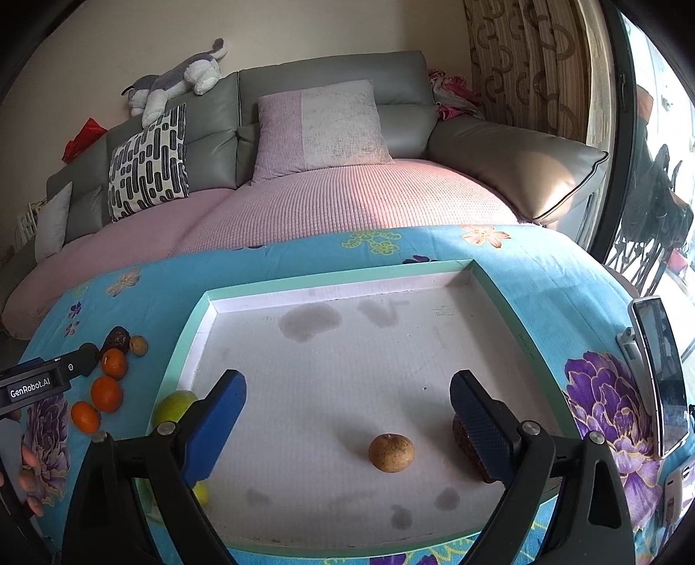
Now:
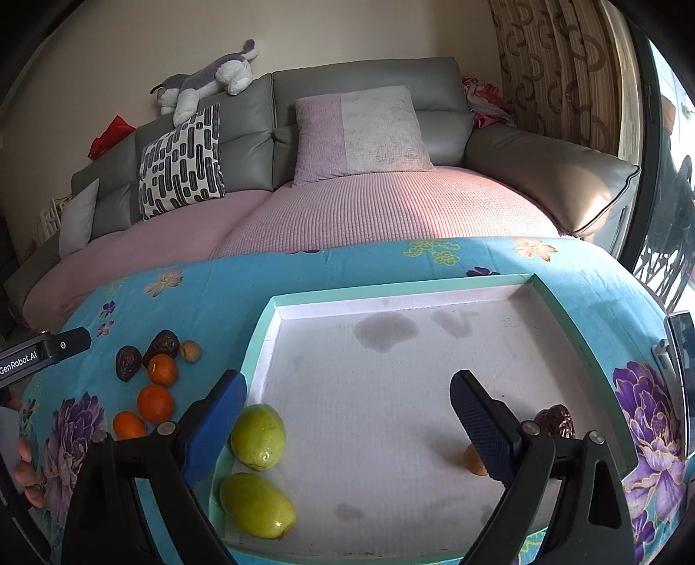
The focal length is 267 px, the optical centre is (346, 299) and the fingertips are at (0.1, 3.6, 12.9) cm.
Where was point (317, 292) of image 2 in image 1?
[247, 285]
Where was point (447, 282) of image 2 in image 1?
[377, 271]
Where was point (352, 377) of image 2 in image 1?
[270, 367]
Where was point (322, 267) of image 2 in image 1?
[262, 261]
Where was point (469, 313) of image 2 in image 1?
[399, 302]
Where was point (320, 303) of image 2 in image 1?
[250, 296]
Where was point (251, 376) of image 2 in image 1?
[181, 366]
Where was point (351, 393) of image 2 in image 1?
[268, 382]
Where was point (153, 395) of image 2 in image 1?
[103, 386]
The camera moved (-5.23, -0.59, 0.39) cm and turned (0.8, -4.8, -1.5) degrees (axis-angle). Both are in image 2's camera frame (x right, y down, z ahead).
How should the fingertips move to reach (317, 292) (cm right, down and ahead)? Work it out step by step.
Same point in image 1: (247, 285)
Lens distortion: too large to triangulate
Depth by eye: about 26.5 cm
Right of the camera = (x - centre x) * depth / focal length = (317 - 346) * 26.5 / 267 = -2.9 cm
Down from the camera = (y - centre y) * depth / focal length = (292 - 299) * 26.5 / 267 = -0.7 cm
From the fingertips = (right, down, depth) - fingertips = (-2.9, -0.7, 26.5) - (0.1, 3.6, 12.9) = (-3.0, -4.3, 13.6) cm
If I closed now, would that point be between the fingertips? no
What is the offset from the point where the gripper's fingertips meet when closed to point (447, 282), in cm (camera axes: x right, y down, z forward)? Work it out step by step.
Same point in image 1: (377, 271)
Lens distortion: too large to triangulate
Depth by eye: about 25.5 cm
Right of the camera: about 10.2 cm
Down from the camera: about -1.6 cm
From the fingertips = (right, down, depth) - fingertips = (10.2, -1.6, 25.5) - (0.1, 3.6, 12.9) = (10.1, -5.2, 12.6) cm
If I closed now, would that point be between the fingertips? no
